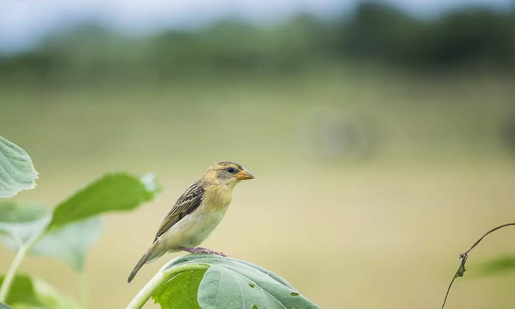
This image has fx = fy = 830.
Query: When you look at this picture and think about how far things are from the camera, which would you say is nearer, the green leaf at column 105, row 198 or the small bird at column 196, row 214?
Result: the green leaf
Query: Tell me: the point at column 27, row 181 or the point at column 175, row 223, which is nearer the camera?
Result: the point at column 27, row 181
Query: Give the depth of the point at column 201, row 208 relative to the camera.
Result: 0.782 meters
Query: i need the depth for the point at column 12, row 167
Result: 0.511 meters
